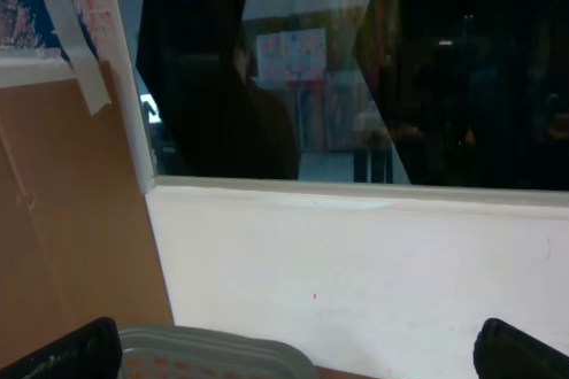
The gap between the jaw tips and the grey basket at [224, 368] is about 0.39 m.
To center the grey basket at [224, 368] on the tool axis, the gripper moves 0.08 m left and 0.29 m down.
